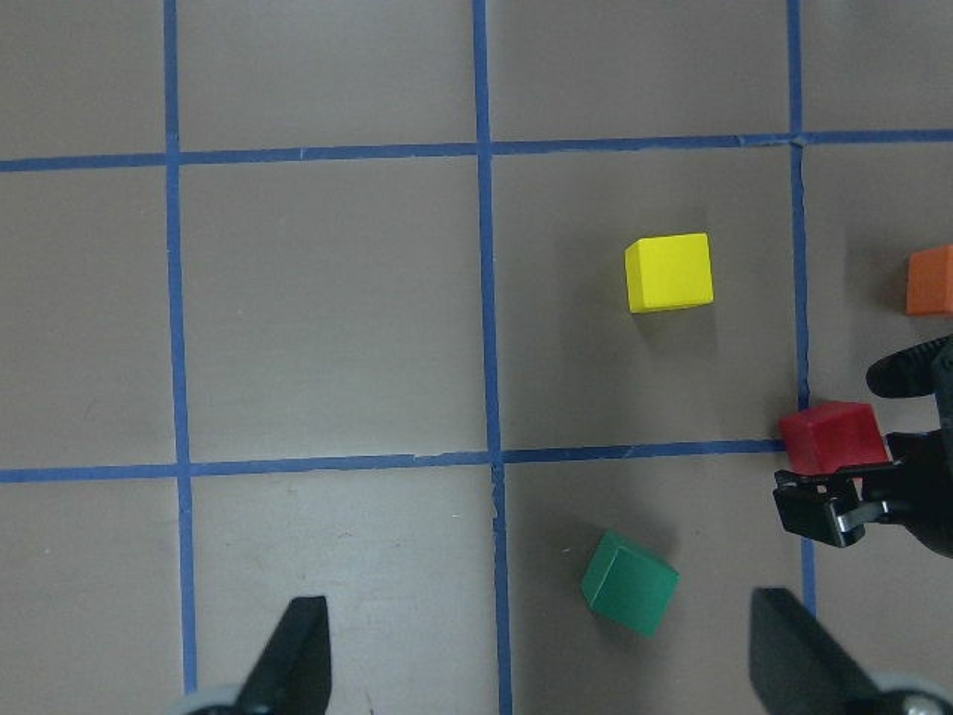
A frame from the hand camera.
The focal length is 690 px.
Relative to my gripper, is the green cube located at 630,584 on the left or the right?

Right.

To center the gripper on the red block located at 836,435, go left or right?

Right.

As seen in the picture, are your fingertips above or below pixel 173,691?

Above.

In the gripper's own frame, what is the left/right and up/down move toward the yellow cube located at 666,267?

Right: 4.5 in and up: 3.4 in.

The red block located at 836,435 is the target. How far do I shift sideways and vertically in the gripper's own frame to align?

Right: 9.3 in and down: 1.3 in.

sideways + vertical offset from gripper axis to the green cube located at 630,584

Right: 3.5 in and down: 5.3 in.

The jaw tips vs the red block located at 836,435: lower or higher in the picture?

Lower.

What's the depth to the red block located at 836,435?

19.2 in.

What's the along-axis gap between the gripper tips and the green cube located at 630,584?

12.2 in.

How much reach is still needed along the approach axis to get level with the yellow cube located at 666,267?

13.3 in.

